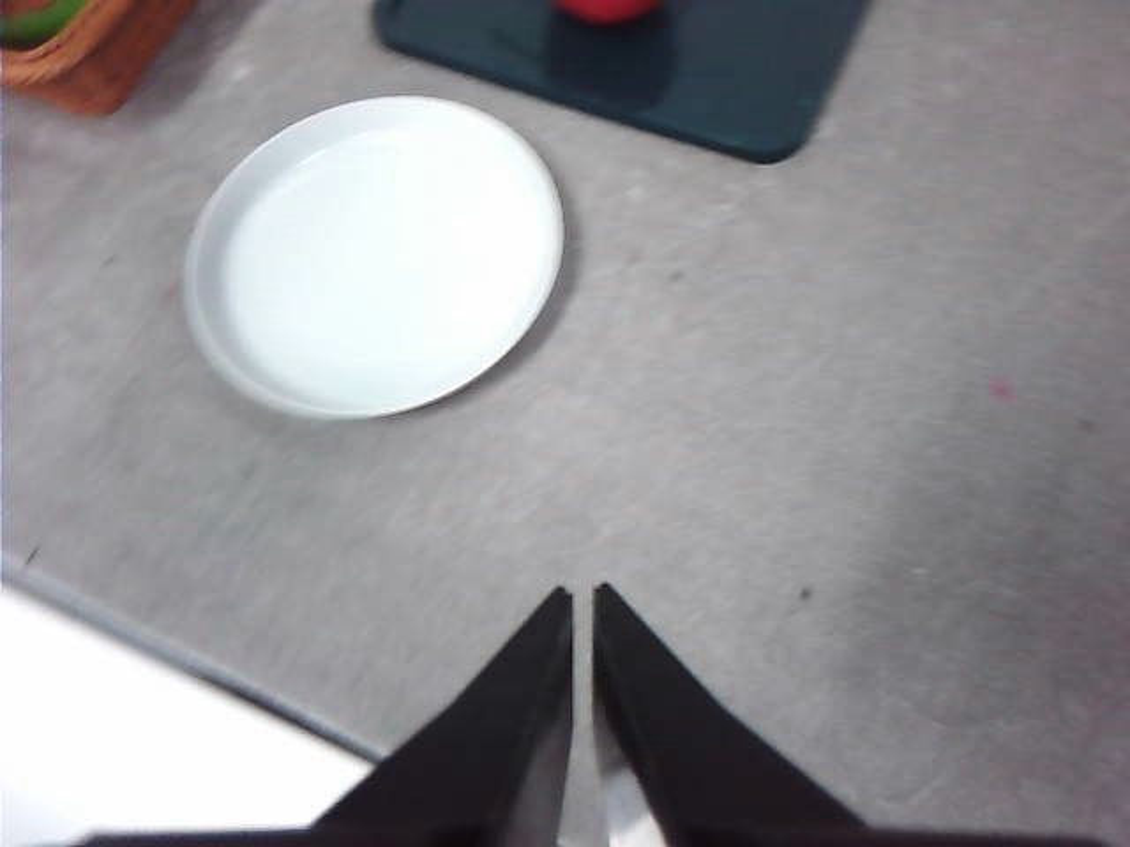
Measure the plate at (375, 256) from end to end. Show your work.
Actual size ≈ 18.6 cm
Endpoints: (188, 257), (560, 257)
Apparent size = 560 - 188 = 372 px
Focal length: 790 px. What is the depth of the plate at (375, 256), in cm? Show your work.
Depth = focal length * actual size / apparent size = 790 * 18.6 / 372 = 39.5 cm
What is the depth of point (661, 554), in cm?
34.8
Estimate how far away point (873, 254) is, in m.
0.398
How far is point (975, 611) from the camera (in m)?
0.330
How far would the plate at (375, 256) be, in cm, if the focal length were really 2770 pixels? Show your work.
Depth = focal length * actual size / apparent size = 2770 * 18.6 / 372 = 138.5 cm
